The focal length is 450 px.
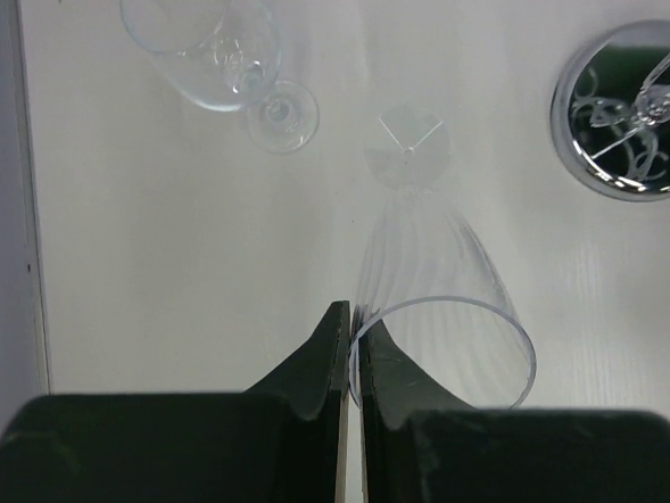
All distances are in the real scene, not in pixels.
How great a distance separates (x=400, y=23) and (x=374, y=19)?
25 mm

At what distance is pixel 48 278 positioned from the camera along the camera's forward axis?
466mm

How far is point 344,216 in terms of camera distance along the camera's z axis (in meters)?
0.411

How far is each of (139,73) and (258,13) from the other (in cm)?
13.5

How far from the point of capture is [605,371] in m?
0.367

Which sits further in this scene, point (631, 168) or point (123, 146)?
point (123, 146)

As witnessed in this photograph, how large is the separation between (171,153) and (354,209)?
19.2cm

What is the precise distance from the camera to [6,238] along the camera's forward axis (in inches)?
18.91

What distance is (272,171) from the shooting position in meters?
0.425

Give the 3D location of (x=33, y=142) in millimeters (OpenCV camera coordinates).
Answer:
(-316, -114, 474)

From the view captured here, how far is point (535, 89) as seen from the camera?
384 millimetres

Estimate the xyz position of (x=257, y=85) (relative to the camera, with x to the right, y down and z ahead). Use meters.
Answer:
(-0.073, -0.158, 0.428)

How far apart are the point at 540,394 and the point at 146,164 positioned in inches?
16.89

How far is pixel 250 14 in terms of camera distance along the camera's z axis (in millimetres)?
435

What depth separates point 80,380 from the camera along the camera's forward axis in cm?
45.5

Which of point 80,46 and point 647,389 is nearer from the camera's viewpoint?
point 647,389

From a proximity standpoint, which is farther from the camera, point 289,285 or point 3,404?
point 3,404

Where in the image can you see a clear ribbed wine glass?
(435, 294)
